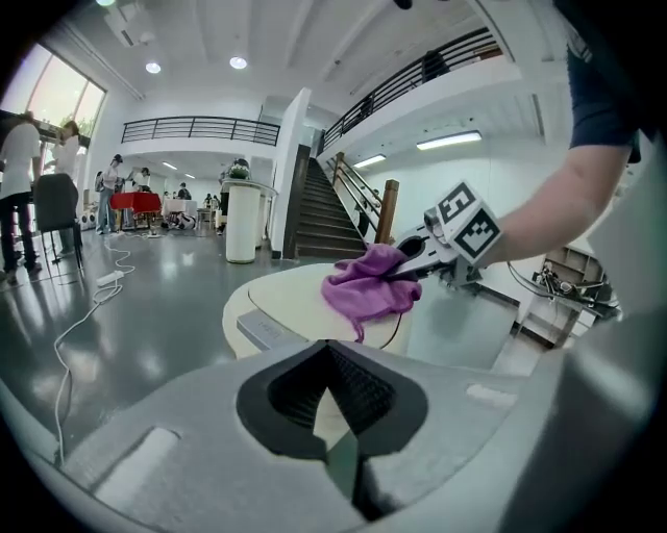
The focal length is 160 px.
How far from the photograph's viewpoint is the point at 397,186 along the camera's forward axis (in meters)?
2.104

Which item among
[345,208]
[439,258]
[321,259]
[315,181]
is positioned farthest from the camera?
[315,181]

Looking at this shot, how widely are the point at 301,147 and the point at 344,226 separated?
1558mm

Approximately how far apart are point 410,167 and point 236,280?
400.8 cm

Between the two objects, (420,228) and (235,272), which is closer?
(420,228)

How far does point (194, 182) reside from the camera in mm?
4898

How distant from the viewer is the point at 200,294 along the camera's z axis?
780 mm

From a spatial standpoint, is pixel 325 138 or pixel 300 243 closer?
pixel 300 243

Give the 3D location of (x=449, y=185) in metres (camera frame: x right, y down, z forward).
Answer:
(2.190, -1.429, 2.332)

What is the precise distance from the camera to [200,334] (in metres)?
0.513

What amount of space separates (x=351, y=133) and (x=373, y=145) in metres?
0.606

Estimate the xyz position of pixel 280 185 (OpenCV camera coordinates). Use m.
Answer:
(-0.547, -0.845, 1.578)

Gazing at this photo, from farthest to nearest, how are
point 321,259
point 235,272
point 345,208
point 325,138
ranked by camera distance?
point 325,138
point 345,208
point 321,259
point 235,272

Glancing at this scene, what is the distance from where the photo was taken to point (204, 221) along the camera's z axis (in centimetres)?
392.1

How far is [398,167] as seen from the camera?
3.396m

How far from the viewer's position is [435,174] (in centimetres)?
256.8

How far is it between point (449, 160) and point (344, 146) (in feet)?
7.840

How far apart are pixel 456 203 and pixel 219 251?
2.120 meters

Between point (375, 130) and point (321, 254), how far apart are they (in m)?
2.559

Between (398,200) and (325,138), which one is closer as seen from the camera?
(398,200)

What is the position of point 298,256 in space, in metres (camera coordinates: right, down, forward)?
(-0.389, -0.076, 1.859)

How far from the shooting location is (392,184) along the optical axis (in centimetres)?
209.4

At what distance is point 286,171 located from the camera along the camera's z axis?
4.874 ft
